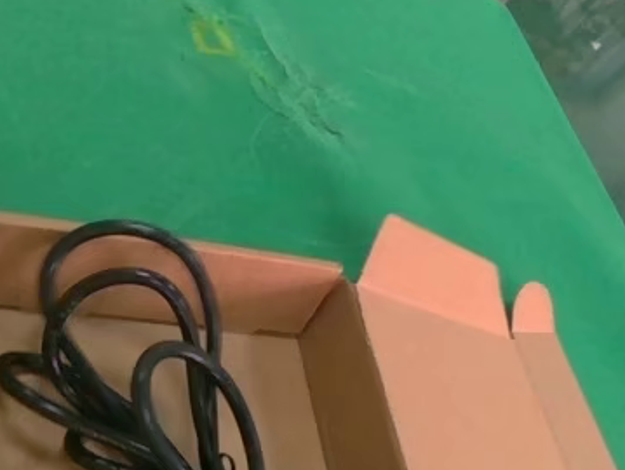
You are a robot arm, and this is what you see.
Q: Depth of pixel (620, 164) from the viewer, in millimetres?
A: 2831 mm.
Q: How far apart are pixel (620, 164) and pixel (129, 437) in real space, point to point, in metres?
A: 2.920 m.
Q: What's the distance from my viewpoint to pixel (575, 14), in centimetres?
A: 359.0 cm.
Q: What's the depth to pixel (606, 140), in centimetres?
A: 290.4 cm.
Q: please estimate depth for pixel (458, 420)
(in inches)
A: 14.4 in.
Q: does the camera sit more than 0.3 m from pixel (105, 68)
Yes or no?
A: Yes.
